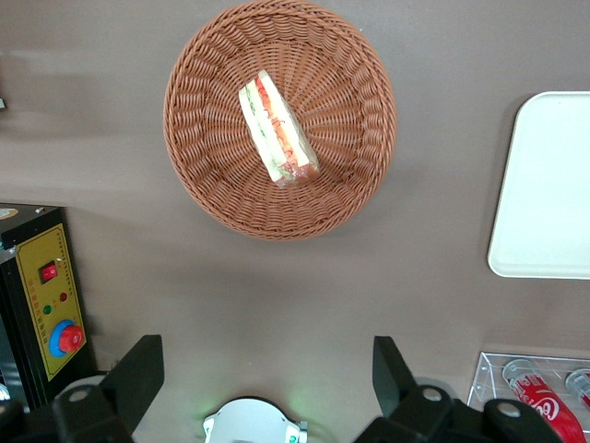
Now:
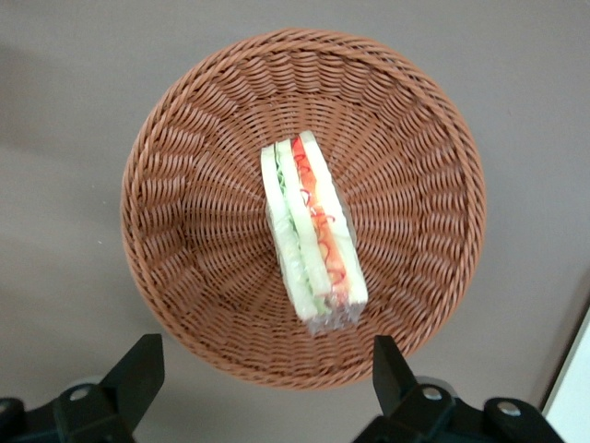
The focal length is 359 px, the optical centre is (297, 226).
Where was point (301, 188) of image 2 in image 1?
[264, 109]
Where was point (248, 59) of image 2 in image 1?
[210, 36]
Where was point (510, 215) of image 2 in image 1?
[429, 85]
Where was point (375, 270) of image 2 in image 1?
[339, 151]
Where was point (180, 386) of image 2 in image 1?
[239, 259]
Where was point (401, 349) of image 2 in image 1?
[360, 196]
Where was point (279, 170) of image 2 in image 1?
[250, 101]
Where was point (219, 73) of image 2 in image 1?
[197, 51]
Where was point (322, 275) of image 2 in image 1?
[281, 155]
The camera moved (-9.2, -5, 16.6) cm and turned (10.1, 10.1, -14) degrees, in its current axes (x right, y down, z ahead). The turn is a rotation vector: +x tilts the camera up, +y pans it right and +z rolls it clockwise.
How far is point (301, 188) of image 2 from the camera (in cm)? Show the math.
Match in image 1: (264, 109)
Lens distortion: small
With the camera's turn undone = (264, 109) rotated by (-10.1, -10.1, 14) degrees = (223, 161)
Shift in x = 223 - 301 = -78 px
Pixels from centre = 223 - 297 = -74 px
Depth = (focal length * move right - pixels from centre * move ahead) / shift = (359 * (-9.2) - (-74) * 16.6) / (-78) = (-3302.8 - (-1228.4)) / (-78) = -2074.4 / (-78) = 26.6 cm
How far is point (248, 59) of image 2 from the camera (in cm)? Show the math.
Match in image 1: (210, 36)
Lens distortion: small
With the camera's turn undone = (210, 36) rotated by (-10.1, -10.1, 14) degrees = (191, 82)
Shift in x = 191 - 248 = -57 px
Pixels from centre = 191 - 297 = -106 px
Depth = (focal length * move right - pixels from centre * move ahead) / shift = (359 * (-9.2) - (-106) * 16.6) / (-57) = (-3302.8 - (-1759.6)) / (-57) = -1543.2 / (-57) = 27.1 cm
